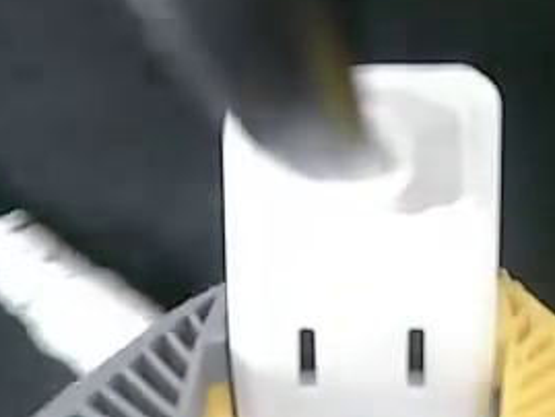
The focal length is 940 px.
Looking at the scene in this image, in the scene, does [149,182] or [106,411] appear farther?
[149,182]

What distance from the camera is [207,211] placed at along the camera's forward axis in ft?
0.51

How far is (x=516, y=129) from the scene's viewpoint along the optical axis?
146mm

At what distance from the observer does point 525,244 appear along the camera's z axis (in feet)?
0.49

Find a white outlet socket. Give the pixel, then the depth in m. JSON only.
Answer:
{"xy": [364, 308], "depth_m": 0.110}

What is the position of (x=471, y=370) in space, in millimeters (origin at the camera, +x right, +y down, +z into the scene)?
(23, 19, 111)

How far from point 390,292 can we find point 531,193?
4.9 centimetres

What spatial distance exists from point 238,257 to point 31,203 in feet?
0.20

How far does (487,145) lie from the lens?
105 millimetres

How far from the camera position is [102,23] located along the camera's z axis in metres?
0.15

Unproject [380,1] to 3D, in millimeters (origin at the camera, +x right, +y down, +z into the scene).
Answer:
(16, -32, 143)

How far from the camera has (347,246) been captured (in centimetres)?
10.8

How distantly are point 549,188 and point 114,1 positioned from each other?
0.07m

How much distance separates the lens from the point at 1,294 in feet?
0.54

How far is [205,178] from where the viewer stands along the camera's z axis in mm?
154

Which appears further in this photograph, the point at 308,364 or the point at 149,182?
the point at 149,182
